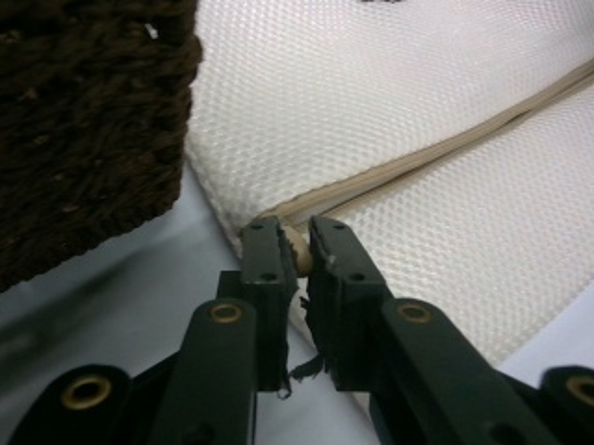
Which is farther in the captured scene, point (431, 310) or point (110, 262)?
point (110, 262)

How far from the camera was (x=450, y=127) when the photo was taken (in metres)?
0.187

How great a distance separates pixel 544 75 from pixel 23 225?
0.831 ft

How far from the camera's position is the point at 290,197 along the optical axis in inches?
5.15

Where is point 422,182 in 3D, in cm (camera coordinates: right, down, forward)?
(5.0, -1.6, 16.7)

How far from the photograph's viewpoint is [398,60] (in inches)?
7.64

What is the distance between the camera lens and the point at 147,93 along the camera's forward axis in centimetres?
7.7

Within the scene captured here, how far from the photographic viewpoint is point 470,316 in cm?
13.9

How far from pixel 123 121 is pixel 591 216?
8.09 inches

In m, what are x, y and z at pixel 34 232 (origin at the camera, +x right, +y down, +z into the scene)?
(-0.060, 0.002, 0.087)

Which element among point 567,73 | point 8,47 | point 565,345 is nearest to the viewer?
point 8,47

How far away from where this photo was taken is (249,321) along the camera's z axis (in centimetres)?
6.6

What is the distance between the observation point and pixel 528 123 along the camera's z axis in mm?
208

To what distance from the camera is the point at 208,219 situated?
0.423 ft

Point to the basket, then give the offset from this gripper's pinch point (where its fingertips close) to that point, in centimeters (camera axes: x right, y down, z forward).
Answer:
(8,139), offset (-4.7, -2.1, -5.1)

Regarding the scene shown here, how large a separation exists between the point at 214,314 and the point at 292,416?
0.057 metres

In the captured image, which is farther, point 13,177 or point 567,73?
point 567,73

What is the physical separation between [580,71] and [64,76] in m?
0.269
